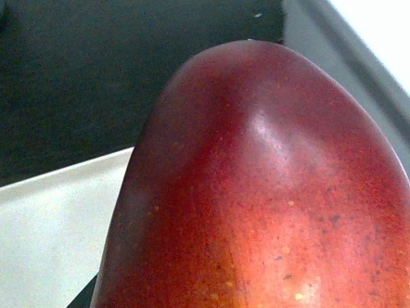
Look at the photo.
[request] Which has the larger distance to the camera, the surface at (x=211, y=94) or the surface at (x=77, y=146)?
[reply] surface at (x=77, y=146)
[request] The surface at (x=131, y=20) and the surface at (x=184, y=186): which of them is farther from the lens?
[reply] surface at (x=131, y=20)
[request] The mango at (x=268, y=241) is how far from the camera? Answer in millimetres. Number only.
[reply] 58
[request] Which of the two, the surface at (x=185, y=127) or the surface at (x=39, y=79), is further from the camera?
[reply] surface at (x=39, y=79)
